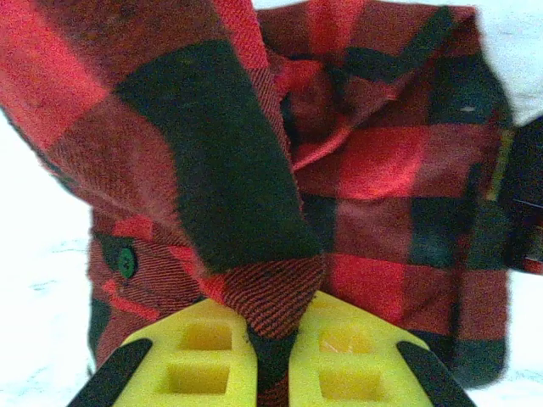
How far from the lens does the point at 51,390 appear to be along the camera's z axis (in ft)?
0.81

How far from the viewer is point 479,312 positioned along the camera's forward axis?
0.574ft

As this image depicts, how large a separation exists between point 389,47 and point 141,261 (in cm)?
15.2

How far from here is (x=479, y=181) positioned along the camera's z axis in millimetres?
169

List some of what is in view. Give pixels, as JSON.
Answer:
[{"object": "plaid cloth", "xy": [255, 281]}]

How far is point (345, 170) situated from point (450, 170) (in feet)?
0.17

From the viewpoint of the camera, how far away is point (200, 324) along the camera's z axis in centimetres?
7.1

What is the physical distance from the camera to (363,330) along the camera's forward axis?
0.229ft

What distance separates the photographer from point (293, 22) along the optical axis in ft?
0.60

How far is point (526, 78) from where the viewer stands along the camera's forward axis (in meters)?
0.18

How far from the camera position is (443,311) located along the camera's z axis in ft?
0.59

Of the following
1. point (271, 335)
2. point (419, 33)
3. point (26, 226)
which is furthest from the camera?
point (26, 226)

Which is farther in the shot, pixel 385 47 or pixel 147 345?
pixel 385 47

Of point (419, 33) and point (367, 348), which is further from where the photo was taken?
point (419, 33)

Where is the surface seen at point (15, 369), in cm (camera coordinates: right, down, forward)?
(-19.2, 12.6, 24.9)

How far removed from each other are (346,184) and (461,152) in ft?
0.20

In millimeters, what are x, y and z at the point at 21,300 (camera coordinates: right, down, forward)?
(-183, 73, 242)

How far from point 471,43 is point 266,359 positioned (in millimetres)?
179
